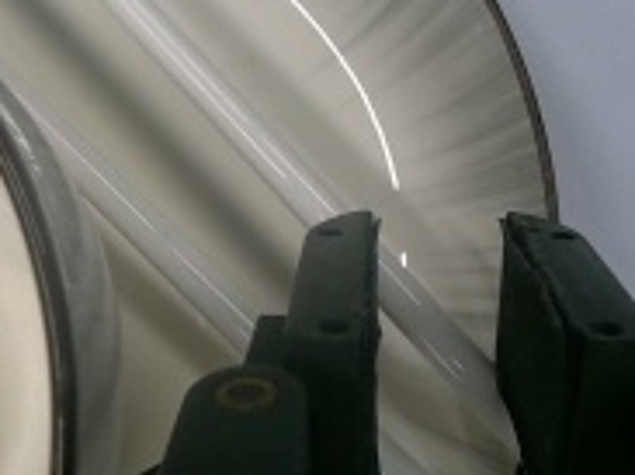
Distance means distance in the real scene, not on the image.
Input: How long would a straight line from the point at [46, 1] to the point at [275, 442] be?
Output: 10.4 cm
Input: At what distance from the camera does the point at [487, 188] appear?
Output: 12.4 cm
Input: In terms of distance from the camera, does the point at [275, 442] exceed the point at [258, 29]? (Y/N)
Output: N
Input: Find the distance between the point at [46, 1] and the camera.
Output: 13.8 cm
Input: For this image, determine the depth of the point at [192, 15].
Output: 13.7 cm
